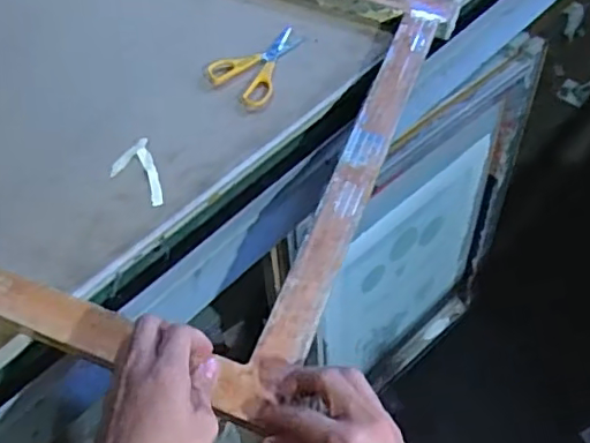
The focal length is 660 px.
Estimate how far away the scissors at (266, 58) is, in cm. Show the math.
Opposite edges: (209, 82), (301, 39)
True size parallel to the image plane ≈ 11.3 cm
Apparent size = √((301 − 209)² + (82 − 39)²) = 102 px
Distance from the camera = focal length × true size ÷ apparent size = 660 × 11.3 ÷ 102 = 73.1 cm
